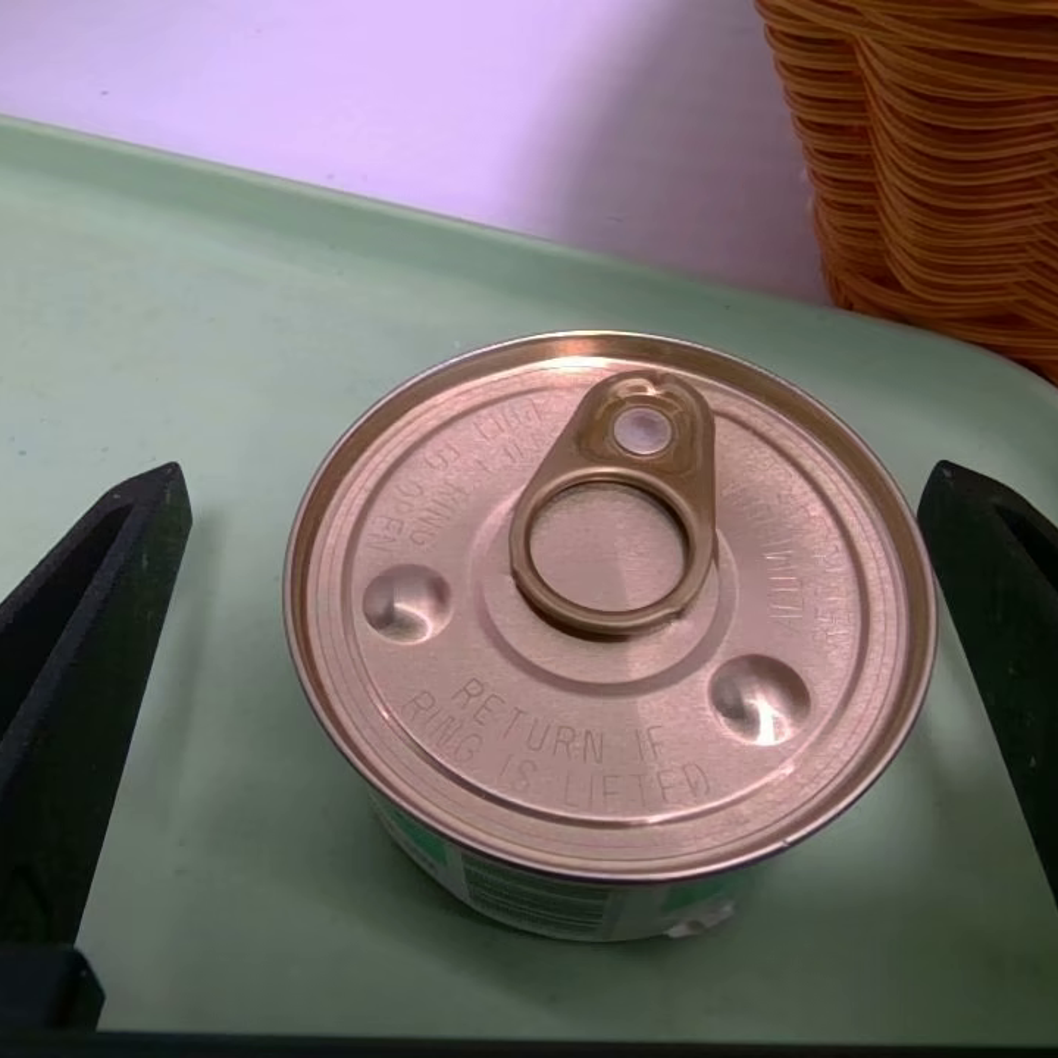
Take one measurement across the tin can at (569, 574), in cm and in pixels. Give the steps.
True span ≈ 6.1 cm
Endpoints: (400, 388), (805, 836)
Span in the image = √((805 - 400)² + (836 - 388)²) = 604 px
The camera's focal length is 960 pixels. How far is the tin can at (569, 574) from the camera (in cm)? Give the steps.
Depth = focal length · true span / span in the image = 960 · 6.1 / 604 = 9.7 cm
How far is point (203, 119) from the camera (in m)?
0.244
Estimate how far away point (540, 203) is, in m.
0.218
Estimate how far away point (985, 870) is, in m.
0.124
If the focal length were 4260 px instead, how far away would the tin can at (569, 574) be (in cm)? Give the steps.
Depth = focal length · true span / span in the image = 4260 · 6.1 / 604 = 43.0 cm
